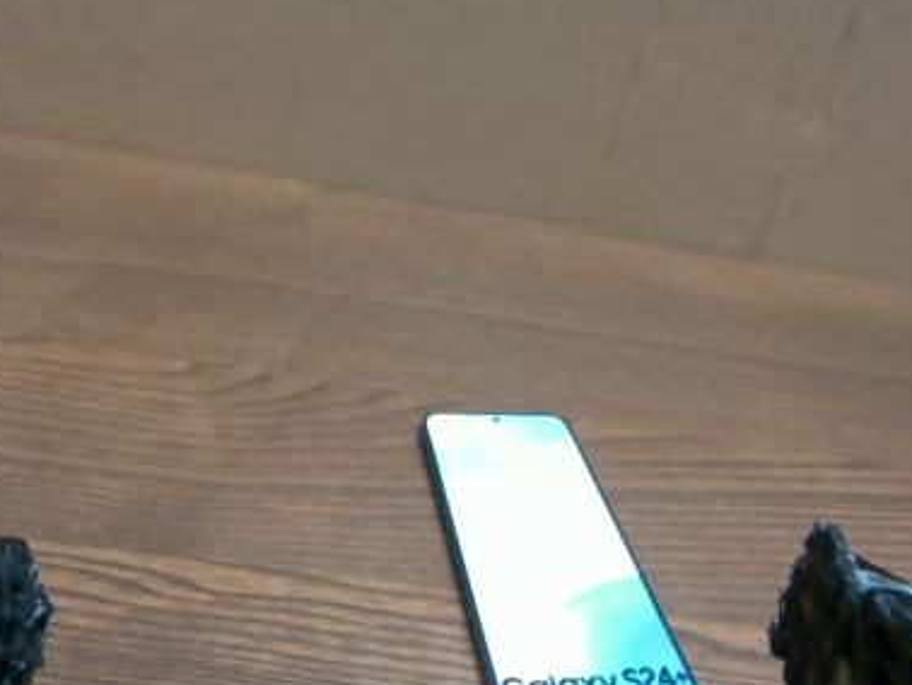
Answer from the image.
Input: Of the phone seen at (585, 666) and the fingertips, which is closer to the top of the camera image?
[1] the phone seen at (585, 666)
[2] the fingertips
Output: 2
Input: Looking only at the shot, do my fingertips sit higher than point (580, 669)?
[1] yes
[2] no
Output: 1
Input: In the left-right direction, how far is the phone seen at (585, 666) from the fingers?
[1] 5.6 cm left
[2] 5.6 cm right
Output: 2
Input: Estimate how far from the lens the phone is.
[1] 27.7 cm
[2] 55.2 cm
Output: 1
